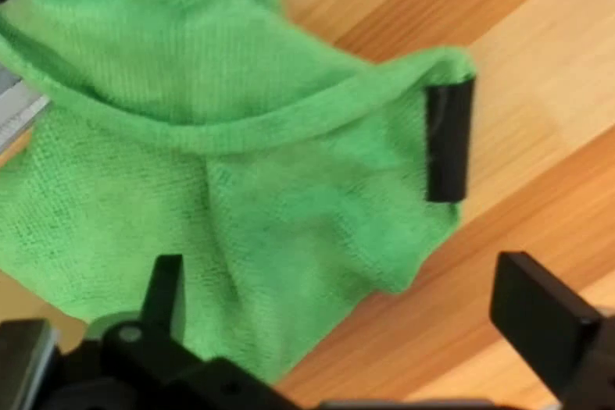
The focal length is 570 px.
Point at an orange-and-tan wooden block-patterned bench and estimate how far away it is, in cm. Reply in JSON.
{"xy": [603, 125], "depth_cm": 21.8}
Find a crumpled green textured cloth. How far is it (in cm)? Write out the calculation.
Position in the image: (212, 195)
Endpoints: (37, 89), (459, 211)
Size in the image = sqrt((459 - 37)^2 + (211 - 89)^2) = 439 px
Real size ≈ 15.9 cm
Depth = focal length * real size / size in the image = 570 * 15.9 / 439 = 20.6 cm
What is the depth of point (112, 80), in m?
0.191
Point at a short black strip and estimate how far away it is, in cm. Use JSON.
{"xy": [449, 140], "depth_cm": 20.1}
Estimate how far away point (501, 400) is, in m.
0.268
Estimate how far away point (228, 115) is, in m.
0.196
